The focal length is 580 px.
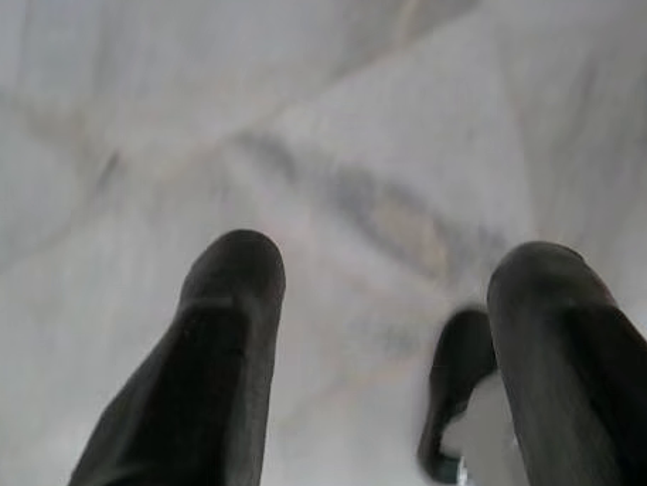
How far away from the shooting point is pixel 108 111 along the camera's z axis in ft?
2.295

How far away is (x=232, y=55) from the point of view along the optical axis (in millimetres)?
687

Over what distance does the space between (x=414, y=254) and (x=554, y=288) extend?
1.854 feet

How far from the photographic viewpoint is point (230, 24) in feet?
2.267

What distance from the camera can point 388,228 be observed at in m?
0.649

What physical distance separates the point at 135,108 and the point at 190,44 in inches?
3.96

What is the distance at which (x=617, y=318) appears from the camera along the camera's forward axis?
7.3 centimetres

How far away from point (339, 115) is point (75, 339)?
0.404 metres

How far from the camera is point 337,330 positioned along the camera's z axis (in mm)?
644

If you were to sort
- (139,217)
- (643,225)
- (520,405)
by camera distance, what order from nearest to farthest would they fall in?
1. (520,405)
2. (643,225)
3. (139,217)

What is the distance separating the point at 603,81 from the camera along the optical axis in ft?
2.104

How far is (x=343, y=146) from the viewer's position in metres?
0.663

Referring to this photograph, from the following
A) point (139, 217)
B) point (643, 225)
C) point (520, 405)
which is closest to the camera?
point (520, 405)

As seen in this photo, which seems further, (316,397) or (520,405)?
(316,397)

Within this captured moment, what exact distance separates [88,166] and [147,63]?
14.3 centimetres

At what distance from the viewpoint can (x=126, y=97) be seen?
69.8 cm

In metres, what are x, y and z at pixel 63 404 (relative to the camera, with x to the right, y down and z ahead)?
(-0.304, 0.189, 0.678)

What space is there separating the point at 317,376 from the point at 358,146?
264 millimetres

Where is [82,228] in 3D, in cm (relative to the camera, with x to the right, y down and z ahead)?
(-28.5, -1.6, 69.1)

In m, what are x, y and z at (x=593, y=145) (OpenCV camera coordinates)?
(0.304, -0.110, 0.635)

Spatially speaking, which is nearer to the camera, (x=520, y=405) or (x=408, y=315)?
(x=520, y=405)

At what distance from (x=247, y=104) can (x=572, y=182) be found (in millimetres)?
384
